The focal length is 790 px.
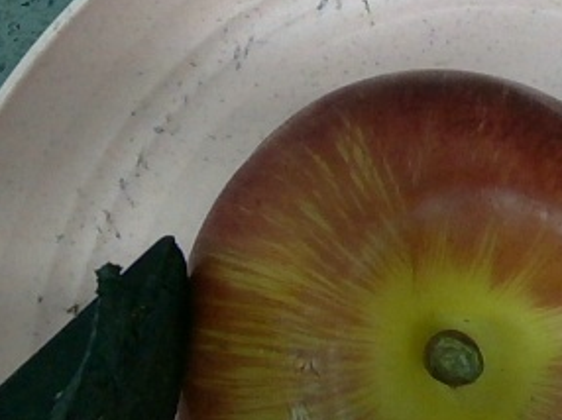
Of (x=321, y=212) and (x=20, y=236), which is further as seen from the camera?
(x=20, y=236)

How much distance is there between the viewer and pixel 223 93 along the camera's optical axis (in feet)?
0.554

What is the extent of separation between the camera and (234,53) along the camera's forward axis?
16.9 cm

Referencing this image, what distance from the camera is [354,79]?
17.1 centimetres

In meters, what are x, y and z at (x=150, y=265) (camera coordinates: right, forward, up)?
(-0.014, 0.091, -0.006)

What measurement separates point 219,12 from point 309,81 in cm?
2.4

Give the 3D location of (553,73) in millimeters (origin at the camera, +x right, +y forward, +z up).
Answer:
(61, 168, 30)

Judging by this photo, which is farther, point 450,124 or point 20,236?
point 20,236

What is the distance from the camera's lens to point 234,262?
96mm

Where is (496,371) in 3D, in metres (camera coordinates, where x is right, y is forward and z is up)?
(0.024, 0.087, -0.018)

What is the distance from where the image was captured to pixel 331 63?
0.559 ft

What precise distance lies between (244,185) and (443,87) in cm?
2.8

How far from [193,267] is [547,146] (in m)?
0.046

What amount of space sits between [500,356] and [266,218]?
0.031m

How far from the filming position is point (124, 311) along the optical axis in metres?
0.085

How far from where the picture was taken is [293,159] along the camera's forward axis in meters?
0.097

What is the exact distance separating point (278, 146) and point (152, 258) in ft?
0.069

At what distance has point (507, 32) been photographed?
170 millimetres

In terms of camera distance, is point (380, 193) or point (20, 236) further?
point (20, 236)

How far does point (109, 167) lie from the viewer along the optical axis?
16.4 centimetres
